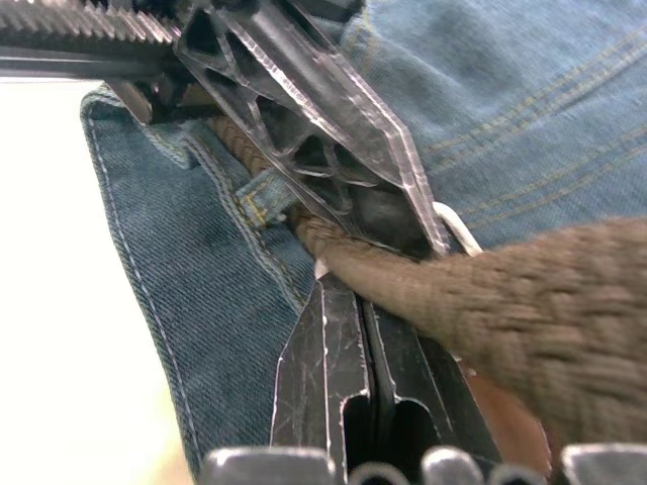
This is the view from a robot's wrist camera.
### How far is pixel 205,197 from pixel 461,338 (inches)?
3.5 inches.

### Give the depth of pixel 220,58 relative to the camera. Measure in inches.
3.5 inches.

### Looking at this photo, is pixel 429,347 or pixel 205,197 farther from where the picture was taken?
Pixel 205,197.

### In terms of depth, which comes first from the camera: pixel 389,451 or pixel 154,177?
Pixel 389,451.

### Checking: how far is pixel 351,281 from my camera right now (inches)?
3.1 inches.

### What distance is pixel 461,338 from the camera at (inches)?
2.4 inches.

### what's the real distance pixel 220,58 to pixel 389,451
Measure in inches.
3.4 inches.

